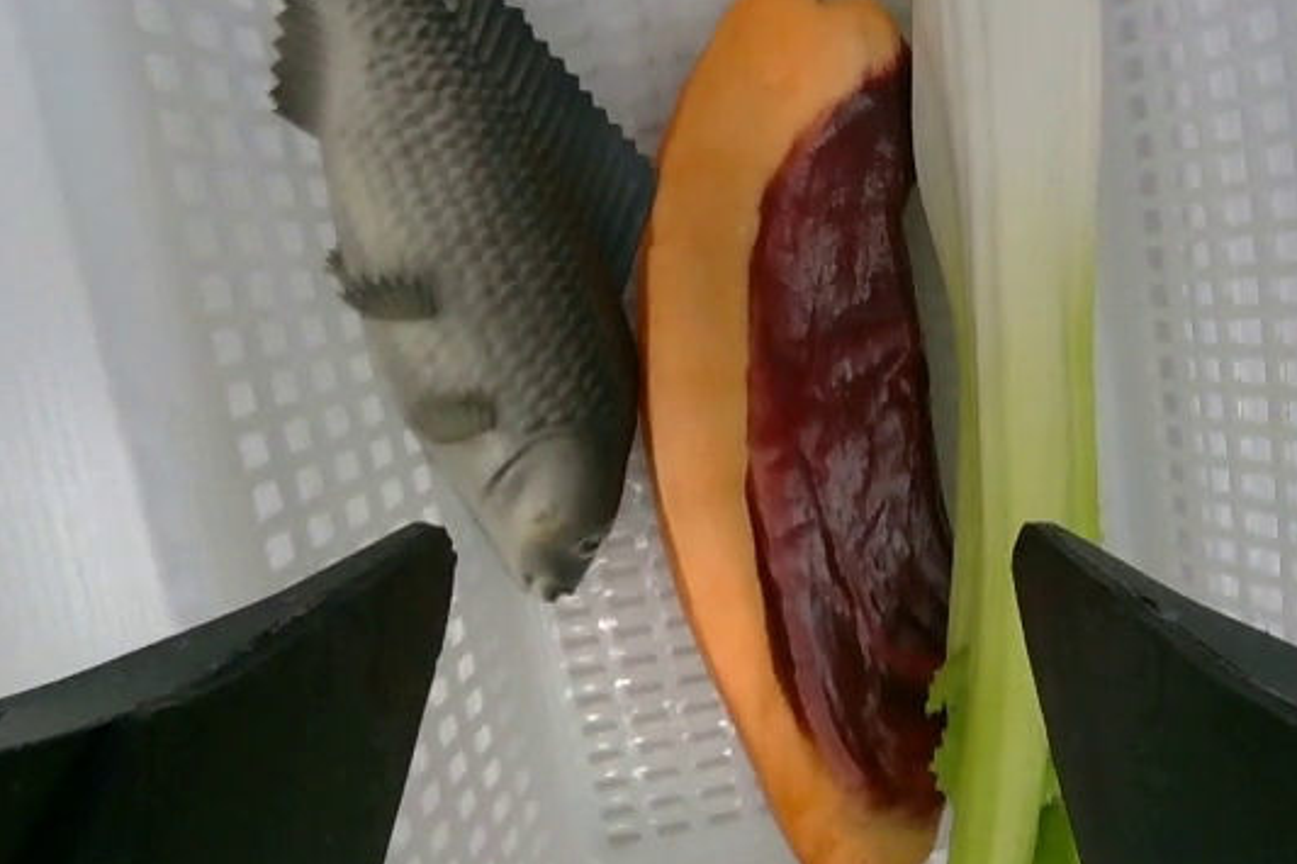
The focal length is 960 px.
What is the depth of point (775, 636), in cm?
26.2
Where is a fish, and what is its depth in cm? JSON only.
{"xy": [487, 193], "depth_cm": 20.8}
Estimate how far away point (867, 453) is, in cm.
25.8
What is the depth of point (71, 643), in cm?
27.8
